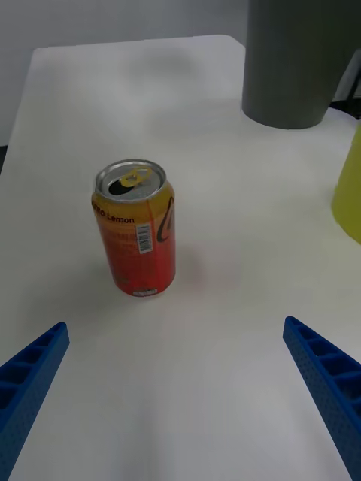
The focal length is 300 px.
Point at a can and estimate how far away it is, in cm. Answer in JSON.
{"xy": [134, 211], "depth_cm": 21.2}
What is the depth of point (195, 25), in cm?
150.7
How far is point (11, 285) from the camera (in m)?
0.298
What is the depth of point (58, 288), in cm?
29.6
